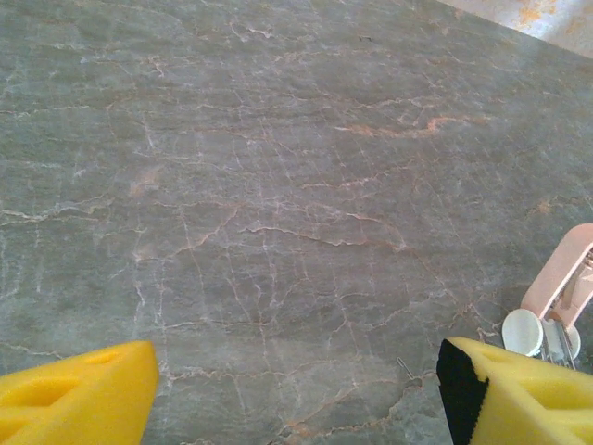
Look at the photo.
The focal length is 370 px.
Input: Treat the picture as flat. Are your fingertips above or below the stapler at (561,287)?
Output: below
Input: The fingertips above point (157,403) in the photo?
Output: yes
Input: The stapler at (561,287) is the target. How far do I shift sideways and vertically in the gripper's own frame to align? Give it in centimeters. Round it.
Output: right by 14, down by 4
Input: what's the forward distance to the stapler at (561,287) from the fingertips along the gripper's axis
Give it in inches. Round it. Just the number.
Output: 3
